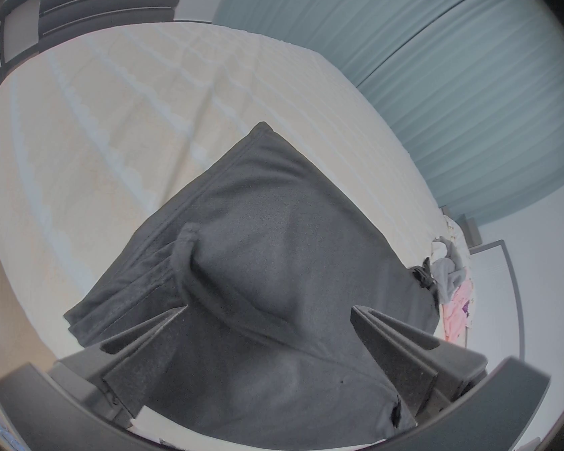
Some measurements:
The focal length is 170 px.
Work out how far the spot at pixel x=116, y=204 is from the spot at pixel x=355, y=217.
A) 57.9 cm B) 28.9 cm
B) 28.9 cm

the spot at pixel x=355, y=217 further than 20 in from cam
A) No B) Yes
A) No

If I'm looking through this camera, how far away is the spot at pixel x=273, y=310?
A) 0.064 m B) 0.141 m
B) 0.141 m

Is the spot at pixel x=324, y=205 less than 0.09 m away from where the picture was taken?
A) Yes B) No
B) No

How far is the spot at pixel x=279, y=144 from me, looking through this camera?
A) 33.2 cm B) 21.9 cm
B) 21.9 cm

